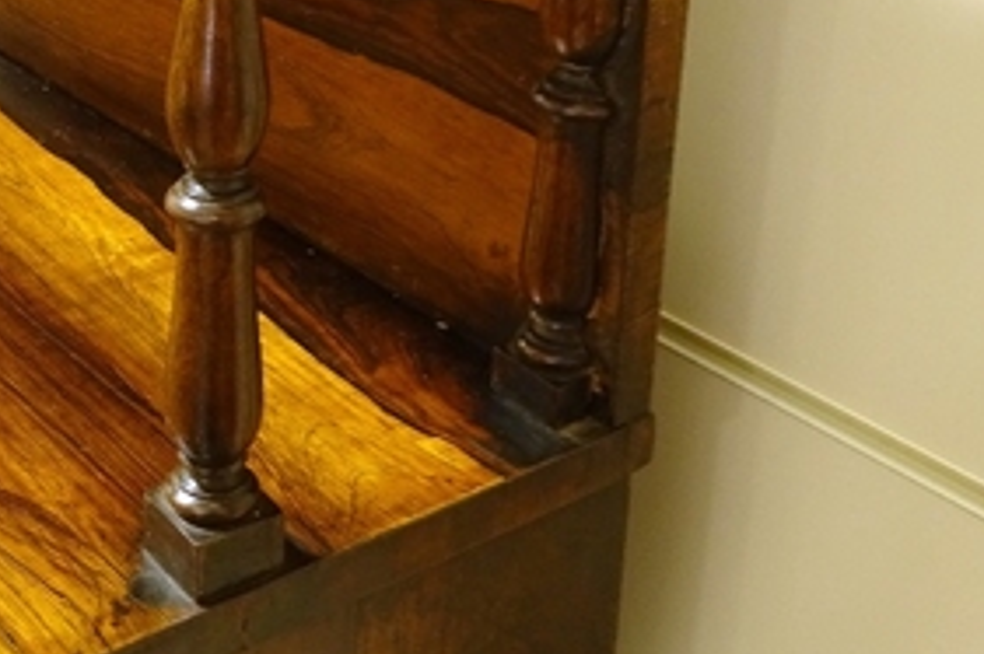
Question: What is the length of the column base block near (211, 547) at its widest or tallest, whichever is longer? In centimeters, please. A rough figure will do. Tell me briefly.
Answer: Maybe 5 cm.

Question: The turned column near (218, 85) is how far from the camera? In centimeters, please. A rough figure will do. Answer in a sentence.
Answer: I'd estimate 88 cm.

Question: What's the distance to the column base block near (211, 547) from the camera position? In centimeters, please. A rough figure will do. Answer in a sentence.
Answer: It's roughly 92 cm from the lens.

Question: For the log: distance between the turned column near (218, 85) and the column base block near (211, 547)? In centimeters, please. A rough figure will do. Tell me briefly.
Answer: 17 cm

